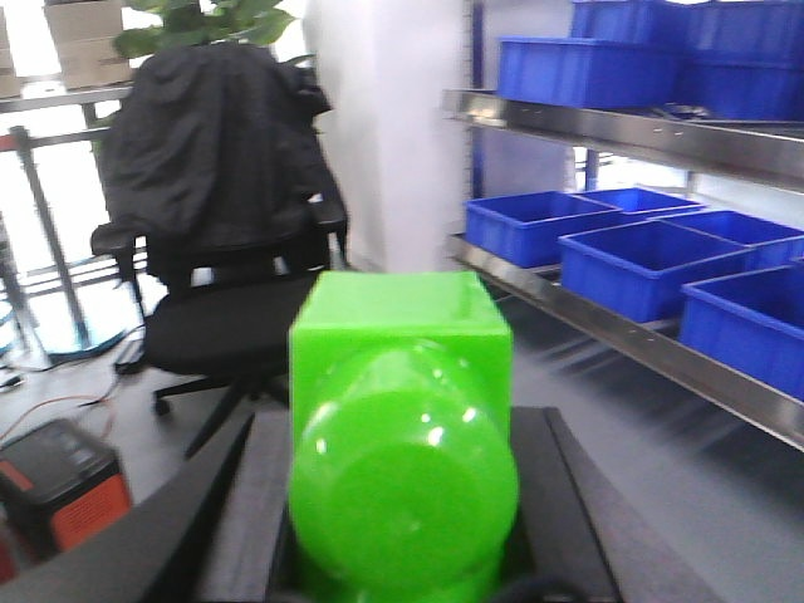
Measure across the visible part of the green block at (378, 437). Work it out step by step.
Physical size ≈ 2.9 cm
Endpoints: (293, 437), (509, 437)
Apparent size = 509 - 293 = 216 px
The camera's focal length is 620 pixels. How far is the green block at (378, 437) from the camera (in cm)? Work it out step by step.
Depth = focal length · physical size / apparent size = 620 · 2.9 / 216 = 8.3 cm
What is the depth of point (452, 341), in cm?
9.1
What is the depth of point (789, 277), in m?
1.680
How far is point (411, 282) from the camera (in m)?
0.111
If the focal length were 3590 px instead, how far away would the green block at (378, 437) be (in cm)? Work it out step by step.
Depth = focal length · physical size / apparent size = 3590 · 2.9 / 216 = 48.2 cm
